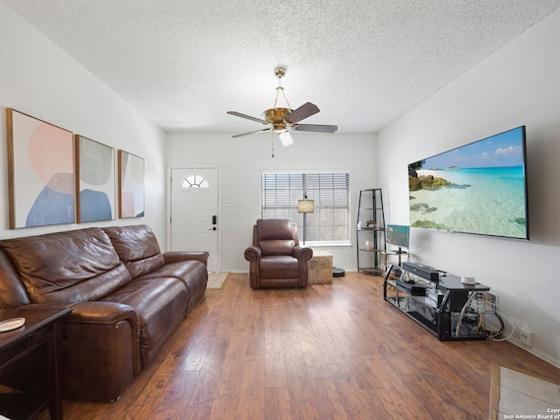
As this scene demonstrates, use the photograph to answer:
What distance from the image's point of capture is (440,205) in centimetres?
305

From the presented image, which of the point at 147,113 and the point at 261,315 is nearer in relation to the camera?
the point at 261,315

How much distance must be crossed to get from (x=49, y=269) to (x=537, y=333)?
3.91 m

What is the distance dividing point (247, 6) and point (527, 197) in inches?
104

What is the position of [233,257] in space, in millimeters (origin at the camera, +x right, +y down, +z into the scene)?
(-921, 932, 4954)

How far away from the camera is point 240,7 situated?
189cm

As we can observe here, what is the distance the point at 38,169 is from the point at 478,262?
13.9 ft

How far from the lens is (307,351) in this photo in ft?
7.18

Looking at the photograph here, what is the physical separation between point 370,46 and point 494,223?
1989mm

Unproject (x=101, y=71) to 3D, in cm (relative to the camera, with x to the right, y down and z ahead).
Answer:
(-196, -153, 272)

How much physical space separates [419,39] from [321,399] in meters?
3.00

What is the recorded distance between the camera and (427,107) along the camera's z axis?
3.54 meters

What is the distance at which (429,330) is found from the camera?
254cm

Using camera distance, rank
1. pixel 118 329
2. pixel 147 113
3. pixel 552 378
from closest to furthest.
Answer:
pixel 118 329 < pixel 552 378 < pixel 147 113

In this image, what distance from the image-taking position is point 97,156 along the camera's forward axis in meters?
2.80

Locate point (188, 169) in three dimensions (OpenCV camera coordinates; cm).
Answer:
(-182, -80, 494)

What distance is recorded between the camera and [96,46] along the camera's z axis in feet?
7.58

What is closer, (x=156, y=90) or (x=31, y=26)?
(x=31, y=26)

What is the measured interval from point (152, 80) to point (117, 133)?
881mm

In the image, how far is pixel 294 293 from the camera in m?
3.76

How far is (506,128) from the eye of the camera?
2399mm

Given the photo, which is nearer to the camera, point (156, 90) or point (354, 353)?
point (354, 353)

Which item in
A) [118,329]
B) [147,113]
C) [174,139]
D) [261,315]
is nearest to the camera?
[118,329]
